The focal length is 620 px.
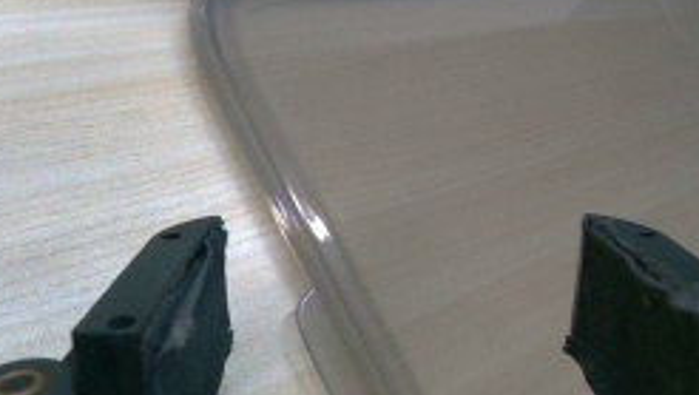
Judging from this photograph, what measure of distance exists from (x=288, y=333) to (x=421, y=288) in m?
0.039

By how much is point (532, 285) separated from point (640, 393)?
0.302ft

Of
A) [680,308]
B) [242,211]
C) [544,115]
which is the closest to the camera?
[680,308]

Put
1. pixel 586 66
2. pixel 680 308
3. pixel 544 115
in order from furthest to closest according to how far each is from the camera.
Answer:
pixel 586 66 > pixel 544 115 > pixel 680 308

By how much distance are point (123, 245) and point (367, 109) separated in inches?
3.17

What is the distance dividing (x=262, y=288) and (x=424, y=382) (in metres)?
0.044

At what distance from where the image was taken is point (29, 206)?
0.409 ft

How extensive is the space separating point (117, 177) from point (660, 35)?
0.255 meters

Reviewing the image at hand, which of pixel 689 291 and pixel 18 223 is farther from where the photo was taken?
pixel 18 223

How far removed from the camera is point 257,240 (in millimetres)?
143

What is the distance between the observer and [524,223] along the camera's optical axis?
0.607ft

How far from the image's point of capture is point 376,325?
0.146 metres

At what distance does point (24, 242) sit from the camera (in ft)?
0.396

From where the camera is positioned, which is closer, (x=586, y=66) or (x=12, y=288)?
(x=12, y=288)

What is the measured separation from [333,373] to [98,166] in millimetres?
69

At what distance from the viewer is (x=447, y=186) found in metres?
0.178

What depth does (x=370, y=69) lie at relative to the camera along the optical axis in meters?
0.187

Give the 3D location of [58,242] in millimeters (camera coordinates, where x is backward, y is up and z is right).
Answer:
(-123, -9, -58)

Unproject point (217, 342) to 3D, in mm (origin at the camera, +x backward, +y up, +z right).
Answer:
(-95, -22, -20)

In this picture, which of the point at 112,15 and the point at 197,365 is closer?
the point at 197,365

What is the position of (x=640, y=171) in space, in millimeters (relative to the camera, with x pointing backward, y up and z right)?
(-226, 9, 107)

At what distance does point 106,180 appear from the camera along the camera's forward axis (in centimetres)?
13.4

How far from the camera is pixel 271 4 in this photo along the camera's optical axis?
179mm
